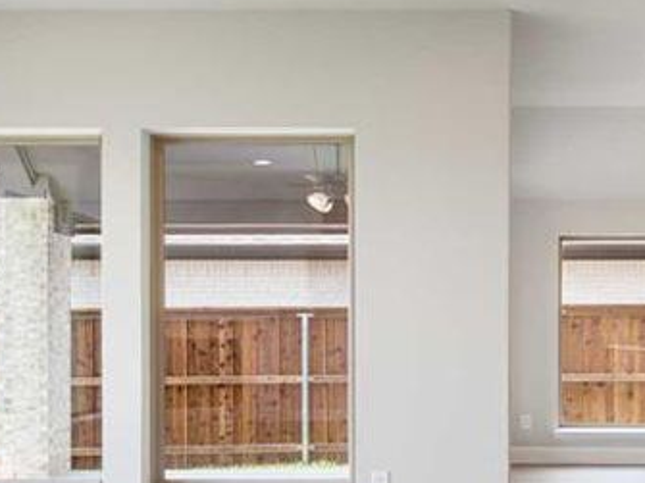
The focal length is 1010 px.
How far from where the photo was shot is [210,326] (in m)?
5.56

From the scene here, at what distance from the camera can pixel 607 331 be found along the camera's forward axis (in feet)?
28.2

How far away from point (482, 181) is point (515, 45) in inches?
42.2

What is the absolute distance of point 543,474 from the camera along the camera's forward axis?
7715 millimetres

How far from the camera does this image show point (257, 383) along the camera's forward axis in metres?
5.53

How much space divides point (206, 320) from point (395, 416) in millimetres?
1203

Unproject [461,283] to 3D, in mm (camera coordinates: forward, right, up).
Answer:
(5038, 703, -218)

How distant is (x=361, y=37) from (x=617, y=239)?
13.8 feet

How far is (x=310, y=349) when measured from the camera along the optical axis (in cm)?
553

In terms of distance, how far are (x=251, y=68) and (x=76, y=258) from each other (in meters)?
1.36

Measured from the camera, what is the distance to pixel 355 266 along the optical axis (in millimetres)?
5121

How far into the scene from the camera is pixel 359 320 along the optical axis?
5.09 m

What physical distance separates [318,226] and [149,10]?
1.38 m

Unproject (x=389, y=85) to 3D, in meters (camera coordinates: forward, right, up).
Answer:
(5.19, 0.35, 0.77)

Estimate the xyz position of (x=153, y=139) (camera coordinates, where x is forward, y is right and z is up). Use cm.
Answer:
(550, -87, 52)

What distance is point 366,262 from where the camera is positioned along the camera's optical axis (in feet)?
16.7

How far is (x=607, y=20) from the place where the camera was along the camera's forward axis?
5.25 meters

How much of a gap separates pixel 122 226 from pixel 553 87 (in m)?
3.02
